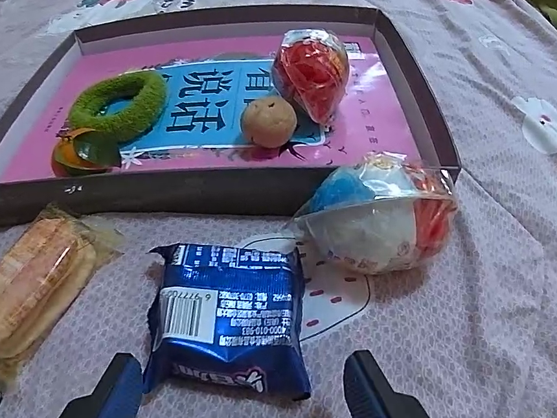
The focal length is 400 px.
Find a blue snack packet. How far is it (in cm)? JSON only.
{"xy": [225, 310], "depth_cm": 14.4}
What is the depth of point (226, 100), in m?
0.266
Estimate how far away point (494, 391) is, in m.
0.135
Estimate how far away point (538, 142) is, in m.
0.222
